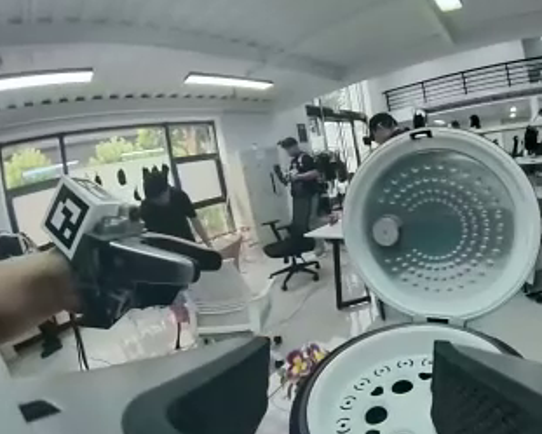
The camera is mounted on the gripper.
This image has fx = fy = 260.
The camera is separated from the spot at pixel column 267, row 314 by 1.75 m.
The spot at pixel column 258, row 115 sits 5.20 m from the camera.
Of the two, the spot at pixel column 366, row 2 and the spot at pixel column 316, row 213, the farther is the spot at pixel column 316, row 213.
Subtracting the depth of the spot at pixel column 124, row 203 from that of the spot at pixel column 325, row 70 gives 3.48 m.
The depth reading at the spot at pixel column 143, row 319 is 3.15 m.
